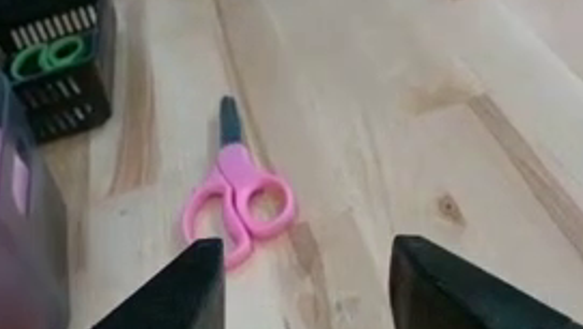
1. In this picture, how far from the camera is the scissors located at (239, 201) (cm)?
Approximately 35.1cm.
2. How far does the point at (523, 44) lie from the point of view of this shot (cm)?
39.5cm from the camera.
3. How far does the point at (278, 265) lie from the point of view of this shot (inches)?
About 12.6in from the camera.
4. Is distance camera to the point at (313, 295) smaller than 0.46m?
yes
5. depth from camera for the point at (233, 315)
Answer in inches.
That's 12.0in.
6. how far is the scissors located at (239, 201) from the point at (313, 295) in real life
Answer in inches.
Approximately 2.8in.
